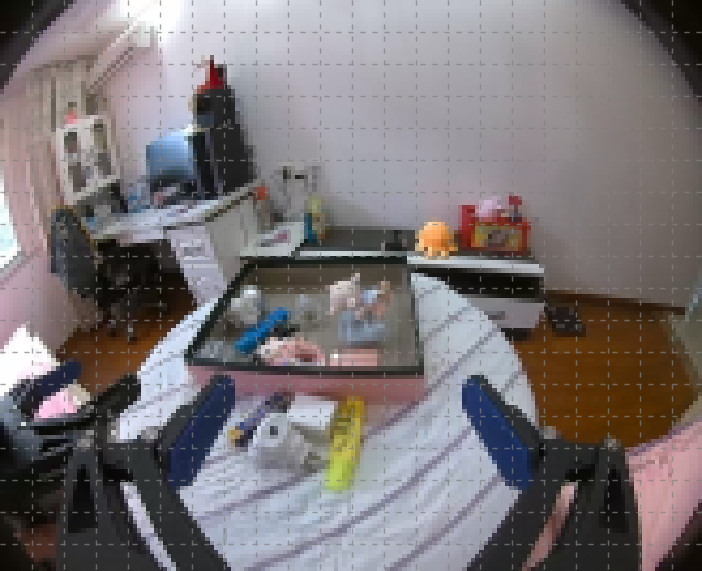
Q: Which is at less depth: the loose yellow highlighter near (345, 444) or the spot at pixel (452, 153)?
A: loose yellow highlighter near (345, 444)
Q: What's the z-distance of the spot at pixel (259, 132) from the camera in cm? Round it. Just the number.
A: 124
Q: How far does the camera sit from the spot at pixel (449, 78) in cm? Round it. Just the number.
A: 89
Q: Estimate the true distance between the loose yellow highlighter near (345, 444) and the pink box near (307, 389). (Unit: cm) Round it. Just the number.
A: 7
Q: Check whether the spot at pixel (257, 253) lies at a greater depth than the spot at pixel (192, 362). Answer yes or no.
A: yes
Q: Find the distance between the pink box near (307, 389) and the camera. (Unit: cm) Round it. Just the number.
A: 28
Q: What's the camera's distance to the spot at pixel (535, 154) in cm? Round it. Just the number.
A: 99
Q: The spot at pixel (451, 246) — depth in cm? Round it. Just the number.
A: 115
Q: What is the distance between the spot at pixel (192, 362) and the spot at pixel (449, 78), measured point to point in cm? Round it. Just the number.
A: 145
